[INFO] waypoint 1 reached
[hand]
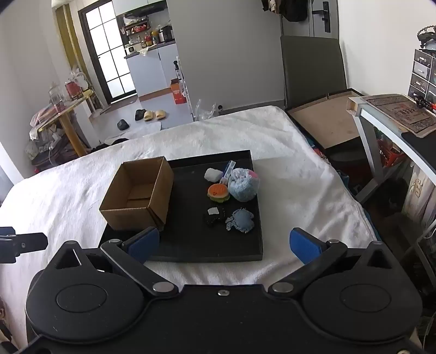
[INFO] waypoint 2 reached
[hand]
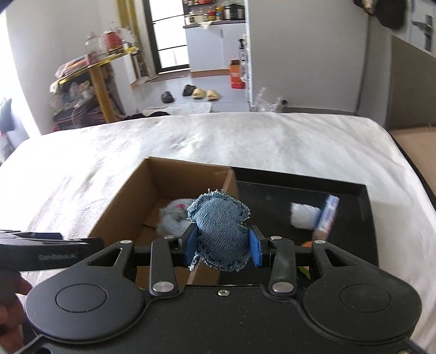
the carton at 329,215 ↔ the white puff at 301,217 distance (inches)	1.7
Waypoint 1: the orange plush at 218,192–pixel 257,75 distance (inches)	55.0
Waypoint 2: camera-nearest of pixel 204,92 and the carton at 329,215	carton at 329,215
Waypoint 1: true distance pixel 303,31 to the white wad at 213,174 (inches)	47.7
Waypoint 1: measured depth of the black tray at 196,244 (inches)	16.1
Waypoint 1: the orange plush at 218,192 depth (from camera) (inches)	18.7
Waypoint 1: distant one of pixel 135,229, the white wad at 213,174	white wad at 213,174
